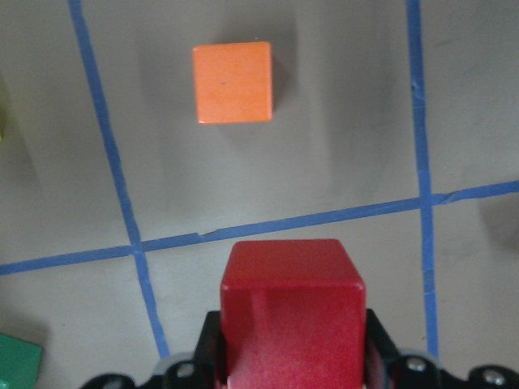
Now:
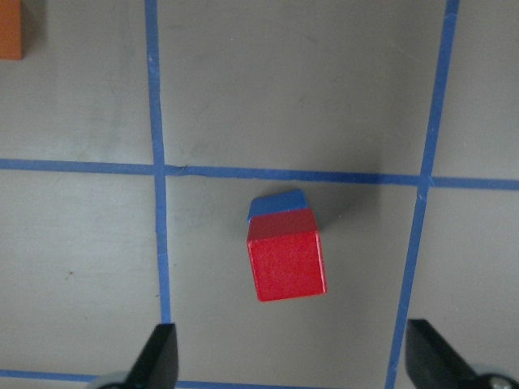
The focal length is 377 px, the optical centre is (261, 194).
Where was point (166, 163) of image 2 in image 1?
[434, 192]
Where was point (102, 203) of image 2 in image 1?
[363, 249]
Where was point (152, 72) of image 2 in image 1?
[416, 99]
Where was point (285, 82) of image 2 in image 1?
out of view
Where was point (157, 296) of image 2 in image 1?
[426, 336]
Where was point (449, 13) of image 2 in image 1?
out of view
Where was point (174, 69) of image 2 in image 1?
[441, 90]
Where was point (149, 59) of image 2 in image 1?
[413, 86]
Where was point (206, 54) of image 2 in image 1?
[475, 67]
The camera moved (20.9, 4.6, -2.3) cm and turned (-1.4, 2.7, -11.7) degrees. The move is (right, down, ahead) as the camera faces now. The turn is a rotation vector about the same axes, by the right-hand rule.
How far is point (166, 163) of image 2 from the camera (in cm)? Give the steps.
Same point in image 1: (434, 192)
Lens distortion: small
With the camera's turn undone = (434, 192) rotated by (1.4, -2.7, 11.7) degrees = (411, 216)
Shift in x = 411 - 166 = 245 px
Pixels from centre = 411 - 261 = 150 px
Depth = (focal length · move right - pixels from centre · move ahead) / shift = (377 · 20.9 - 150 · (-2.3)) / 245 = (7879.3 - (-345)) / 245 = 8224.3 / 245 = 33.6 cm
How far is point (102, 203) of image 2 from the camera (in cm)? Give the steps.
Same point in image 1: (363, 249)
Lens distortion: small
With the camera's turn undone = (363, 249) rotated by (1.4, -2.7, 11.7) degrees = (332, 257)
Shift in x = 332 - 102 = 230 px
Pixels from centre = 332 - 261 = 71 px
Depth = (focal length · move right - pixels from centre · move ahead) / shift = (377 · 20.9 - 71 · (-2.3)) / 230 = (7879.3 - (-163.3)) / 230 = 8042.6 / 230 = 35.0 cm
